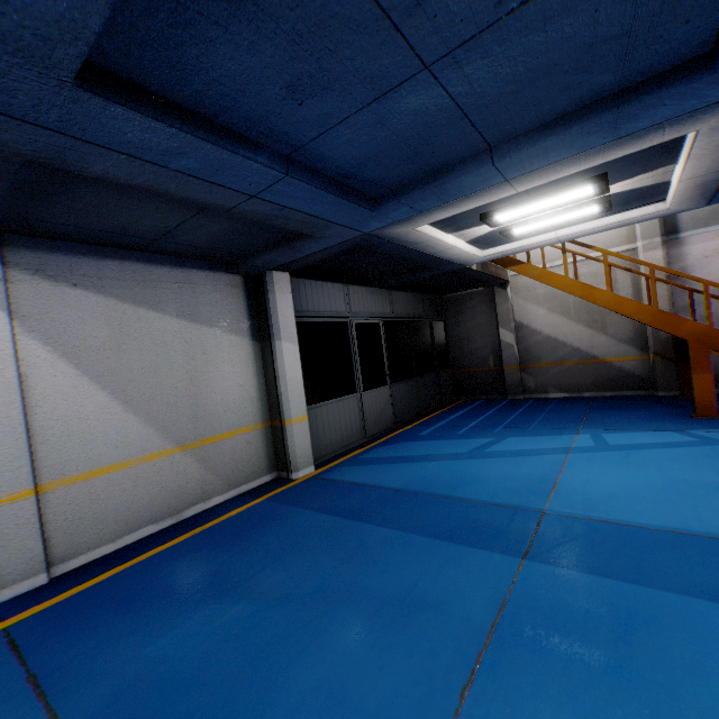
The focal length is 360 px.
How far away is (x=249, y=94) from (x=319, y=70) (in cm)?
51

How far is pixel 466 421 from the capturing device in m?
9.36

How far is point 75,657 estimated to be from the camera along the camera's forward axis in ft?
9.39

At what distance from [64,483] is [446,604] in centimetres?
445

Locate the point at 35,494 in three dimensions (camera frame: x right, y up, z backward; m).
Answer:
(-3.63, -1.52, -4.03)

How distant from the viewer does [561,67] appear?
2.58 meters

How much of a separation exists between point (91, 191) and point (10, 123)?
1.28 metres

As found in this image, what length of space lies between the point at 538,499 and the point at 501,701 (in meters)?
2.86

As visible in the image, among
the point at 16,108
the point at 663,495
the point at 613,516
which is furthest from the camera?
the point at 663,495

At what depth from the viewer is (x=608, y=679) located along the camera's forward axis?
215 cm

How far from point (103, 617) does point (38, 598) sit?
1.10 m

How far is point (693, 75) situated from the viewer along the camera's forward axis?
8.71ft

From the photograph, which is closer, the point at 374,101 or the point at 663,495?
the point at 374,101

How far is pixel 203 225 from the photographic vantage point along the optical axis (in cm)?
453

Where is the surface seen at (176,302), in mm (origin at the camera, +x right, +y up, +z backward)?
(-2811, 874, -5535)

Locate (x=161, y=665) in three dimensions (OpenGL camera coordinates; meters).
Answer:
(-1.48, -2.28, -2.68)

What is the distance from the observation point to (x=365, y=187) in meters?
4.04

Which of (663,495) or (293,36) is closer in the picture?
(293,36)

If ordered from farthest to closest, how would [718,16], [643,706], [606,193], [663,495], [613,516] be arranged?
1. [606,193]
2. [663,495]
3. [613,516]
4. [718,16]
5. [643,706]

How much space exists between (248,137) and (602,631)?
14.8ft

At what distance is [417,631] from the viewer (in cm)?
269

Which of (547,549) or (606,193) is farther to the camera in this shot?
(606,193)

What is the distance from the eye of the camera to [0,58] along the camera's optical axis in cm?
179
